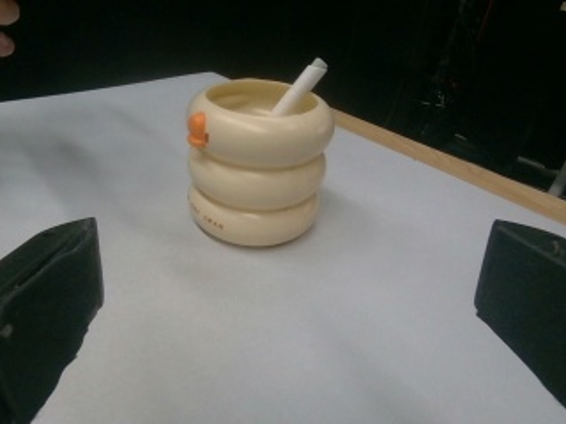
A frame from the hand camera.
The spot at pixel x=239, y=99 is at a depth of 30 centimetres.
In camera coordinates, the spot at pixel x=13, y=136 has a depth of 39 centimetres.
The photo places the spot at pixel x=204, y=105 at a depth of 24 centimetres.
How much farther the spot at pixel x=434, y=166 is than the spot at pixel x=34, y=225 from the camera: 20 centimetres.
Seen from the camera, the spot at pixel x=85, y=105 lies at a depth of 49 centimetres.
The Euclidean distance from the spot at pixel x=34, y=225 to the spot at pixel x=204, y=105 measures 16 centimetres.
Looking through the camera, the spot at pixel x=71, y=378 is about 18 centimetres away.
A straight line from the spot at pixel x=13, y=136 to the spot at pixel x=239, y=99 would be 27 centimetres long.
